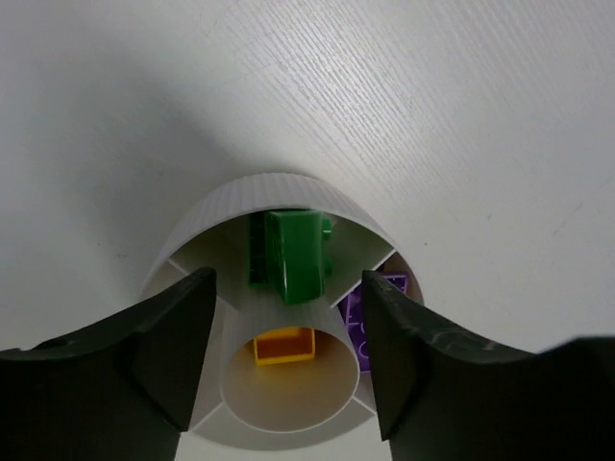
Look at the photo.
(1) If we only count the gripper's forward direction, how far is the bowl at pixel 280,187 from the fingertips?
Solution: To be level with the bowl at pixel 280,187, the gripper must still advance 5.0 cm.
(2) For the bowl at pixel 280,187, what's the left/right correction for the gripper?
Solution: The arm's lateral step to align the jaws with the bowl at pixel 280,187 is 0.5 cm to the left.
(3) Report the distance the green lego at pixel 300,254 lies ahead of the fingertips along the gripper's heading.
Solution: In the pointing direction, the distance still to close between the jaws and the green lego at pixel 300,254 is 0.7 cm.
